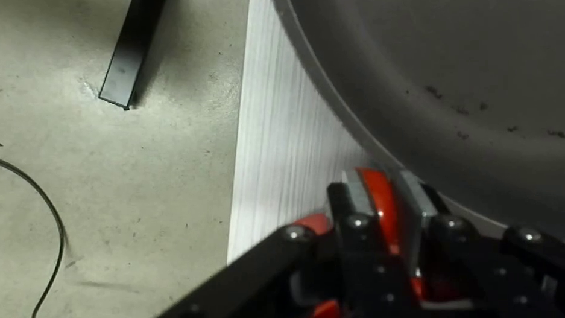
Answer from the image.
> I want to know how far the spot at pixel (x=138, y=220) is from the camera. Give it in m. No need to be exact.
approximately 1.13 meters
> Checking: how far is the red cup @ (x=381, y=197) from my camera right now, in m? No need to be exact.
approximately 0.15 meters
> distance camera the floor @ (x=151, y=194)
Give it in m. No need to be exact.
approximately 1.12 meters
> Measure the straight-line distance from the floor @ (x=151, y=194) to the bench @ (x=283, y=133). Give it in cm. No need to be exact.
approximately 96 centimeters
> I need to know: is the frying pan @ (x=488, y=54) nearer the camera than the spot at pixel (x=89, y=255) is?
yes
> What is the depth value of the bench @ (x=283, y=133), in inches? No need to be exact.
approximately 9 inches
